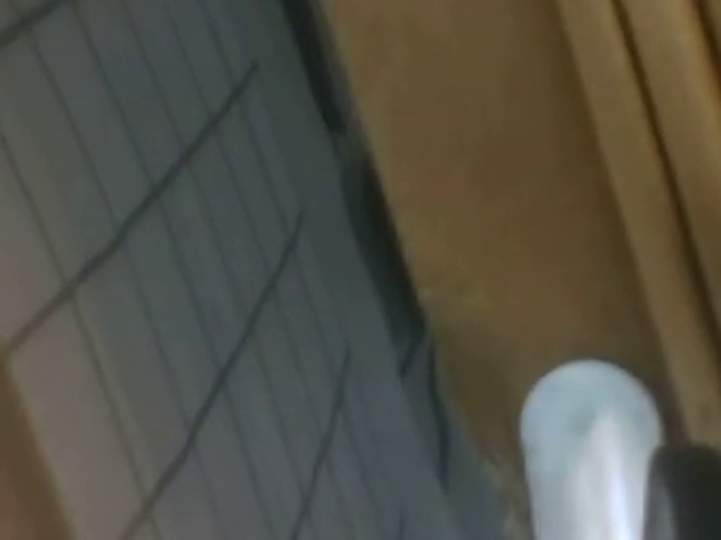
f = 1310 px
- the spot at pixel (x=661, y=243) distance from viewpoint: 0.149 m
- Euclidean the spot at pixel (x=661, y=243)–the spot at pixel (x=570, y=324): 0.014 m
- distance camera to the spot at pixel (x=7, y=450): 0.190 m
